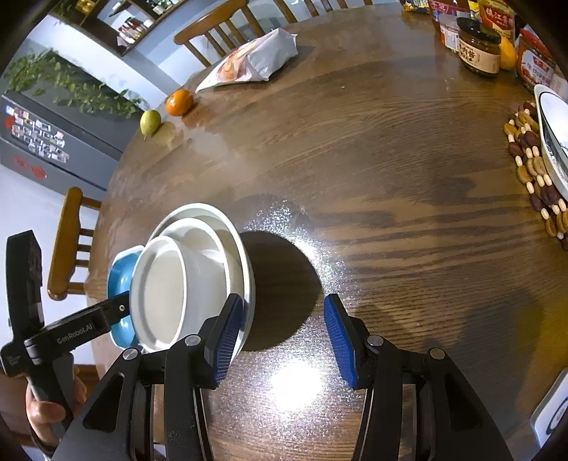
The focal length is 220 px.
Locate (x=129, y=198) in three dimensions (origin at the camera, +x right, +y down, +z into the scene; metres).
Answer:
(-0.327, -0.096, 0.380)

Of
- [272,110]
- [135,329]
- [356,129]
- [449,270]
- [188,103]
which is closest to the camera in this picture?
[449,270]

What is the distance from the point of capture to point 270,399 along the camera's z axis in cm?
14.7

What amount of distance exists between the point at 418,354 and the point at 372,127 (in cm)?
18.4

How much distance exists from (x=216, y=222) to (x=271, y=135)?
13.2 centimetres

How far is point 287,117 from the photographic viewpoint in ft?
0.726

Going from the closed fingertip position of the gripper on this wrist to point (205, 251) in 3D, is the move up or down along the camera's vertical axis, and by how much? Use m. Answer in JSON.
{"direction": "up", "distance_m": 0.030}

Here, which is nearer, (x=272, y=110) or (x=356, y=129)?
(x=356, y=129)

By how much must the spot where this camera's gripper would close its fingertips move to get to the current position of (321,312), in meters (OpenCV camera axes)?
(0.027, 0.015, 0.023)

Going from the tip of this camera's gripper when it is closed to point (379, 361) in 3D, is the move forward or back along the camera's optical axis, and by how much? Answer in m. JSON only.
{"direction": "back", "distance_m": 0.064}

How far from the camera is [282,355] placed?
15.5 cm

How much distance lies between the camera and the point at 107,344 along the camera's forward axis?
0.305 meters

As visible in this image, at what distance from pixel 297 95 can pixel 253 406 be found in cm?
33.7

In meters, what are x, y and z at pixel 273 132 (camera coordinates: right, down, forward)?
(-0.010, -0.124, 0.224)

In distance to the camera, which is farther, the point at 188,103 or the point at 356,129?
the point at 188,103

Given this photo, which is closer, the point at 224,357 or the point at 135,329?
the point at 224,357

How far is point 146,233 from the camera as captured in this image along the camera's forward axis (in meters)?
0.296

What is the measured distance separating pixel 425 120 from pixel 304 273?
18.0cm

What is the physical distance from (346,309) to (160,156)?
408mm

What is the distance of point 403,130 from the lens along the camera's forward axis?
155 millimetres

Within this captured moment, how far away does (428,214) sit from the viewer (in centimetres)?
13.3

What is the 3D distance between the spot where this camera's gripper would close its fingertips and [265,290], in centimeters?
5.0

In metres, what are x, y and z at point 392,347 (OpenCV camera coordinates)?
(0.043, 0.041, 0.071)

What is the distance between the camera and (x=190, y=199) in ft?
0.848

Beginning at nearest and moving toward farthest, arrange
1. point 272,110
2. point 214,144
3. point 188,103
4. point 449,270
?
point 449,270, point 272,110, point 214,144, point 188,103

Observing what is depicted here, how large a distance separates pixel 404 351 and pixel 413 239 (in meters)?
0.089

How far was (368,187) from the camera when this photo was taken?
0.159 m
